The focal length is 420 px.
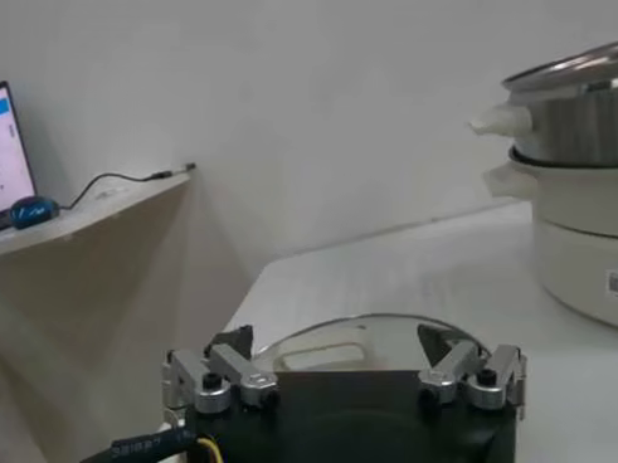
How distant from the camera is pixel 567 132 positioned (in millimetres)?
312

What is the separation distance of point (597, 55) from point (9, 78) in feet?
3.051

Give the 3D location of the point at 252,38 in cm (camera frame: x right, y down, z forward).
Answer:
(-9.5, -32.2, 69.6)

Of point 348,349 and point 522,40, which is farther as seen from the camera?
point 522,40

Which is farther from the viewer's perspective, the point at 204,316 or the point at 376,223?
the point at 204,316

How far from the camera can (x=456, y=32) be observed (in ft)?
2.149

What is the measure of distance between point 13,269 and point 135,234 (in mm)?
300

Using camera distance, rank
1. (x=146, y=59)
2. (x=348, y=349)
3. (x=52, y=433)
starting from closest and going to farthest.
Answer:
(x=348, y=349) < (x=146, y=59) < (x=52, y=433)

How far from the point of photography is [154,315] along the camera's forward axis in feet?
2.894

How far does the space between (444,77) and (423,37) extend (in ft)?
0.236

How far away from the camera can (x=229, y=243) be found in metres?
0.815

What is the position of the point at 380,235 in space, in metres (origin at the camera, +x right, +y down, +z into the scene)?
(0.132, 0.008, 0.763)

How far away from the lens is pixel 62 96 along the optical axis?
76.6 centimetres

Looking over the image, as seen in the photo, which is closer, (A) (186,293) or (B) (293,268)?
(B) (293,268)

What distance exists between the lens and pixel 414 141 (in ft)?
2.345

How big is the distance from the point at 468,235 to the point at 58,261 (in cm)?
80.3

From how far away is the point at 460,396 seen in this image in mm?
156

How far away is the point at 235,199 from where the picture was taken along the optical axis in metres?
0.786

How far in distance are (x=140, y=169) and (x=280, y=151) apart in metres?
0.272

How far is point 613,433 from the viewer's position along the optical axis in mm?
258

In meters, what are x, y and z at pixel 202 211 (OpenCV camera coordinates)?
(-0.206, -0.037, 0.801)

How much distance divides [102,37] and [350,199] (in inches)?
20.42

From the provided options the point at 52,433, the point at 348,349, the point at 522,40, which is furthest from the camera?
the point at 52,433
